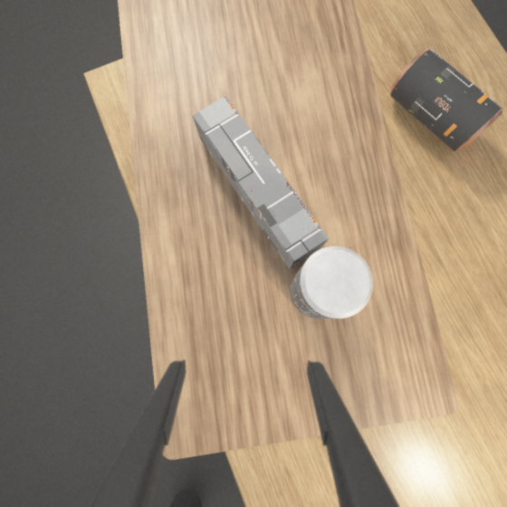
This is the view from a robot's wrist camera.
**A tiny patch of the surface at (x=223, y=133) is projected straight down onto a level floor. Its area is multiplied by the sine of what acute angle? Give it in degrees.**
90

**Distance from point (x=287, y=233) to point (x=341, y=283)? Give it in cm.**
10

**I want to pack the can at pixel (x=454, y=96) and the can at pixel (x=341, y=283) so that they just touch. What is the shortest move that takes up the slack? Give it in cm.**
22

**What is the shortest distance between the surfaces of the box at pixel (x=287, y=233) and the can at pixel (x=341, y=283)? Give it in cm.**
1

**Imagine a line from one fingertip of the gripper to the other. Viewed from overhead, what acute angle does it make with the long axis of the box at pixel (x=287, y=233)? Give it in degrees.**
56

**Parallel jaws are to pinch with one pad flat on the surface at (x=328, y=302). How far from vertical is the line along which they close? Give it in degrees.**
0

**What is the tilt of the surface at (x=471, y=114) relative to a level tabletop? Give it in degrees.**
28

